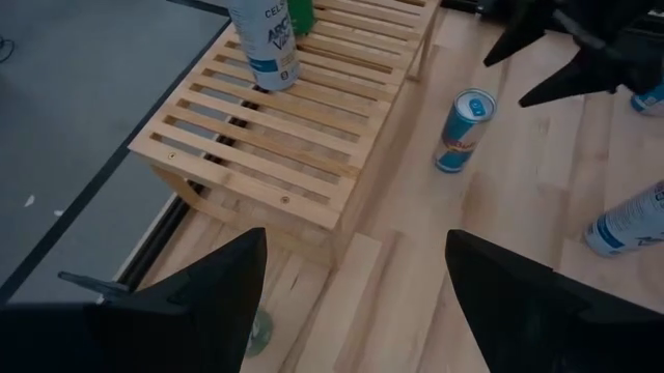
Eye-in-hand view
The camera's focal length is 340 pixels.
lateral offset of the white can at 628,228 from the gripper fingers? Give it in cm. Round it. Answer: 34 cm right, roughly.
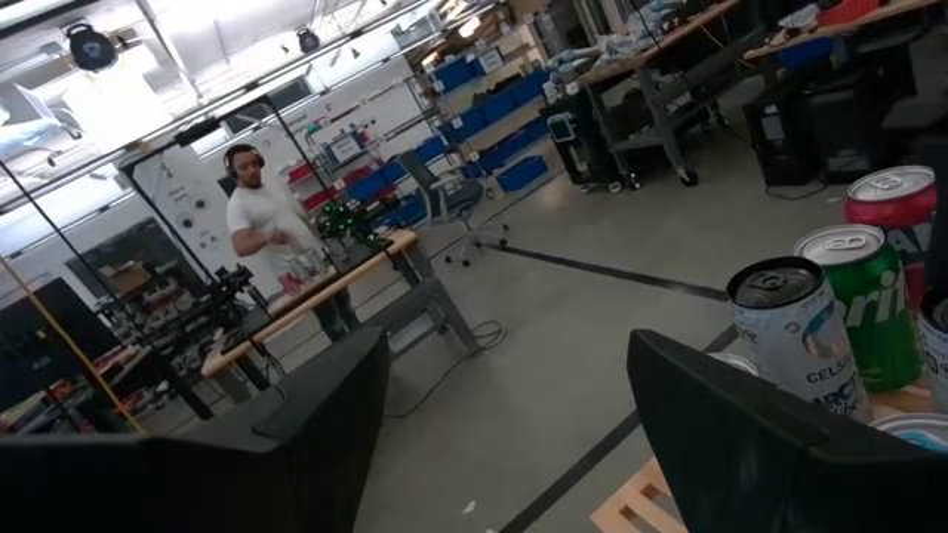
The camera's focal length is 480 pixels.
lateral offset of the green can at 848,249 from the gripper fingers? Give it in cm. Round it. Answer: 25 cm right, roughly.
